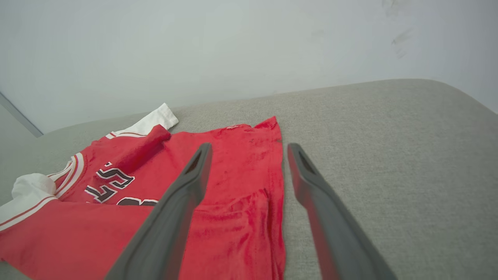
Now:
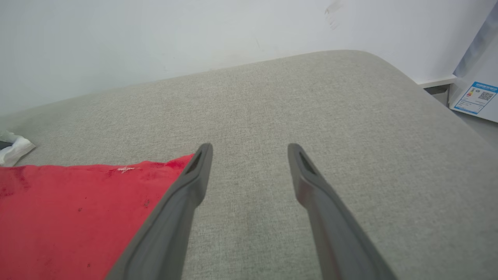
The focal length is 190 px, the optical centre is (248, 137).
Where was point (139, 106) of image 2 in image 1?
[226, 120]
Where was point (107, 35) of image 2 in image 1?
[194, 60]
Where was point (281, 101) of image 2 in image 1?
[360, 124]
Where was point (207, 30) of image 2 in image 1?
[277, 57]
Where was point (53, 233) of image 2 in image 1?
hidden
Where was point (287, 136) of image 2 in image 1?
[371, 156]
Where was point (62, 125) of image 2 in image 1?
hidden
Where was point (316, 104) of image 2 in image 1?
[396, 129]
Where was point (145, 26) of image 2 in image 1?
[225, 54]
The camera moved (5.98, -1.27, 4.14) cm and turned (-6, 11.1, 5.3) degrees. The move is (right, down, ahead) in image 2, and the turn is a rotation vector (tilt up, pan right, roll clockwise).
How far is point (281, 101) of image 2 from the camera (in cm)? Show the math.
Match in image 1: (360, 124)
Lens distortion: small
With the camera's turn undone = (360, 124) rotated by (6, -11.1, -5.3) degrees = (314, 98)
Disparity in x = 314 - 281 = 33 px
Pixels from centre = 314 - 248 = 66 px
Depth = (focal length * move right - pixels from centre * move ahead) / disparity = (190 * 5.98 - 66 * 4.14) / 33 = (1136.2 - 273.24) / 33 = 862.96 / 33 = 26.2 cm
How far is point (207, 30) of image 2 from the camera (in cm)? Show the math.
Match in image 1: (277, 57)
Lens distortion: small
With the camera's turn undone = (277, 57) rotated by (6, -11.1, -5.3) degrees = (232, 32)
Disparity in x = 232 - 207 = 25 px
Pixels from centre = 232 - 248 = -16 px
Depth = (focal length * move right - pixels from centre * move ahead) / disparity = (190 * 5.98 - (-16) * 4.14) / 25 = (1136.2 - (-66.24)) / 25 = 1202.44 / 25 = 48.1 cm
